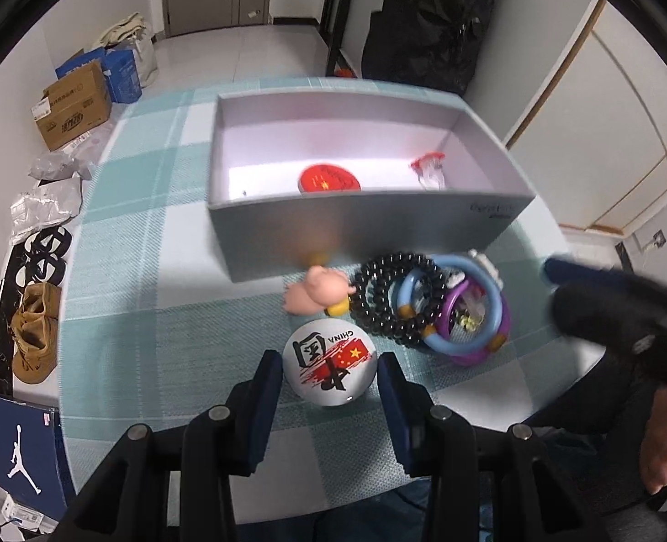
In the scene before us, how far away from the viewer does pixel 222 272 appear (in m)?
0.149

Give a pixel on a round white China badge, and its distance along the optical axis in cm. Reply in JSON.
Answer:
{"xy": [329, 366], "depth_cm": 11.5}

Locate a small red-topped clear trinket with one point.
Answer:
(428, 172)

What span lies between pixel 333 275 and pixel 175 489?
0.137 m

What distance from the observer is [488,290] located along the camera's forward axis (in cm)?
12.9

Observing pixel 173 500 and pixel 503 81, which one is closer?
pixel 173 500

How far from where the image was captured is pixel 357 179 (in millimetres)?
199

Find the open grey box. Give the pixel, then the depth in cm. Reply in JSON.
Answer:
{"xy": [360, 227], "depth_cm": 13.2}

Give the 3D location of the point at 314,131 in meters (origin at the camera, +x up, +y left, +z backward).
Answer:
(0.098, 0.012, -0.180)

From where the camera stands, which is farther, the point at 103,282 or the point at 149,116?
the point at 149,116

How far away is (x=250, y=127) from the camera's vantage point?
163mm

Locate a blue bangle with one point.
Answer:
(452, 318)

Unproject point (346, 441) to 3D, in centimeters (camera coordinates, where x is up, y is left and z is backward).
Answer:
(-8.2, -0.6, -11.8)

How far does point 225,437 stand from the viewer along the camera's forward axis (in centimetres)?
6.6

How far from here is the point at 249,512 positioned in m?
0.092

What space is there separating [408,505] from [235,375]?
0.773 ft

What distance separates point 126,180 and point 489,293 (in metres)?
0.260

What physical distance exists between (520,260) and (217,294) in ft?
0.729

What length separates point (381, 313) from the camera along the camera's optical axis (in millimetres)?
144

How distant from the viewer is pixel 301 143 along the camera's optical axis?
0.610 feet

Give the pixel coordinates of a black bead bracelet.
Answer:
(390, 295)

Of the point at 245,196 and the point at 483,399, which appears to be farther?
the point at 245,196

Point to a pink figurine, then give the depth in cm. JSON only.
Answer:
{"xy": [314, 293], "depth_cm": 13.5}
